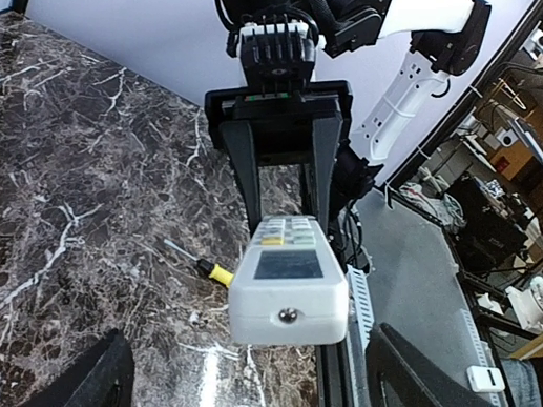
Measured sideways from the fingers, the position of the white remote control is 1.0 centimeters to the right.
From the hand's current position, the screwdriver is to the left.
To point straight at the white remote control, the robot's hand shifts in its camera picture up.
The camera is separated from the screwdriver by 41.2 centimeters.
